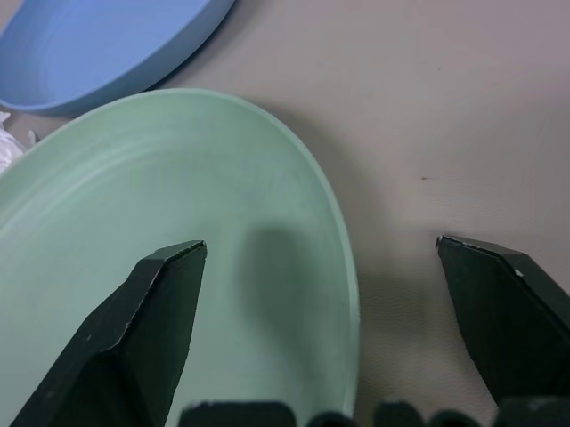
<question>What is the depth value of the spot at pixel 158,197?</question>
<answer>Depth: 152 millimetres.</answer>
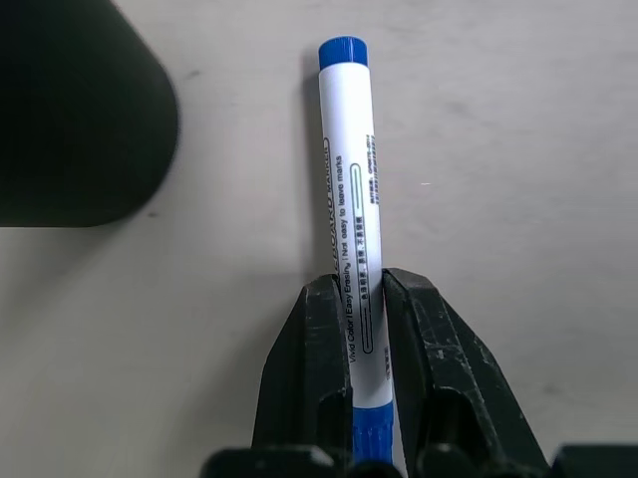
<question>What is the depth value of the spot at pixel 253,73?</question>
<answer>Depth: 113 millimetres.</answer>
